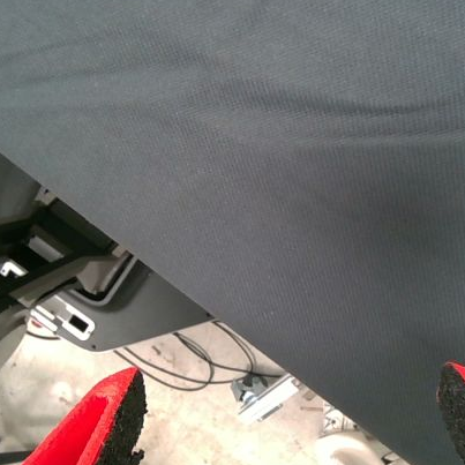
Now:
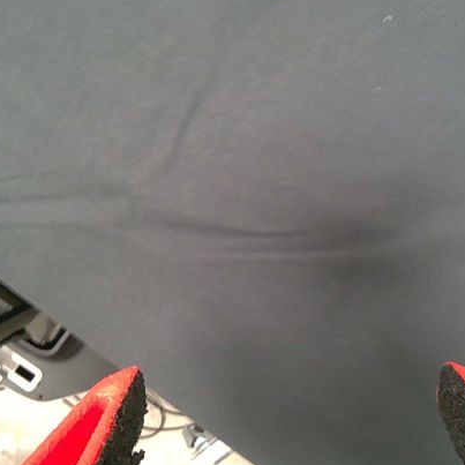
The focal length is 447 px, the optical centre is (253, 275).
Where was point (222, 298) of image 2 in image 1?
[319, 202]
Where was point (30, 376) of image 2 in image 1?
[83, 326]
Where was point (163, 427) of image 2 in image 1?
[211, 381]
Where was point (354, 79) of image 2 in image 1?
out of view
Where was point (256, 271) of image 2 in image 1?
[368, 164]
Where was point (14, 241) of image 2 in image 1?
[59, 133]
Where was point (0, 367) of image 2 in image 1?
[54, 317]
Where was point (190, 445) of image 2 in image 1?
[239, 399]
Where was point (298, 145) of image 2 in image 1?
out of view
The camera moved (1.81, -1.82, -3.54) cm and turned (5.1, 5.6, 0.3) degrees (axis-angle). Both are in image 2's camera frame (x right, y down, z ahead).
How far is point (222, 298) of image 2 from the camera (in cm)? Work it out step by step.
In image 1: (319, 202)
Lens distortion: small
With the camera's turn undone = (319, 202) rotated by (-5.1, -5.6, -0.3) degrees = (274, 243)
Shift in y = 243 - 298 = -55 px
Pixels from centre = 243 - 275 = -32 px
Depth = (focal length * move down - pixels from centre * move ahead) / shift = (447 * (-1.82) - (-32) * (-3.54)) / (-55) = (-813.54 - 113.28) / (-55) = -926.82 / (-55) = 16.9 cm
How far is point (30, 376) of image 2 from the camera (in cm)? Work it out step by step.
In image 1: (83, 326)
Lens distortion: small
With the camera's turn undone = (83, 326) rotated by (-5.1, -5.6, -0.3) degrees = (28, 371)
Shift in y = 371 - 376 = -5 px, too small to triangulate
Estimated depth ~ 89.2 cm
